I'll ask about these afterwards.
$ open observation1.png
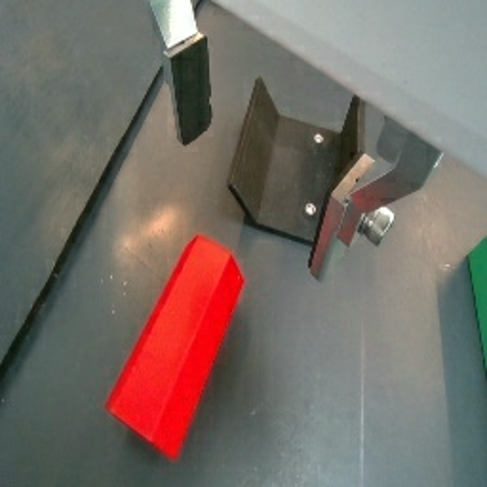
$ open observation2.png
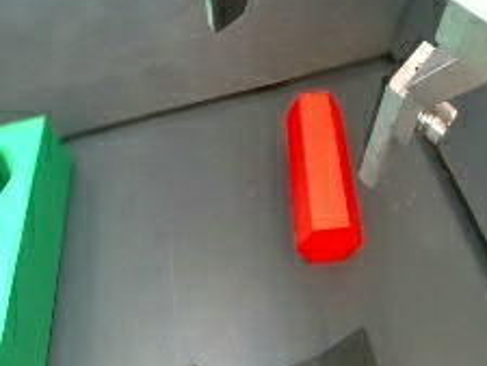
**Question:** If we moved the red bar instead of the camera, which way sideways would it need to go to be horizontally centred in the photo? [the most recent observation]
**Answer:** Left

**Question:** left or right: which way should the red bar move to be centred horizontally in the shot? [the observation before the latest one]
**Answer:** Right

